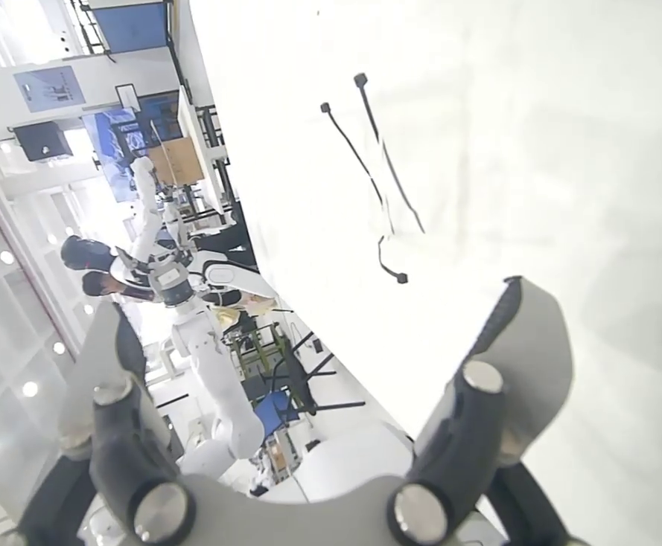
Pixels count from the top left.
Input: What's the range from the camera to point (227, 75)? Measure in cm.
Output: ~53.8cm.
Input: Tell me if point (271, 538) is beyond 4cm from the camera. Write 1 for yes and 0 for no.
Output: 1
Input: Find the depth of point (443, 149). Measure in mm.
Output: ~182mm.
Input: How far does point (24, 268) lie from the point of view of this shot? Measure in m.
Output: ~4.375m.
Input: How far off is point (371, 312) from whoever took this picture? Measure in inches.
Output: ~12.5in.
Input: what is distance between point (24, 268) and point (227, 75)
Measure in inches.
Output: ~223.7in.
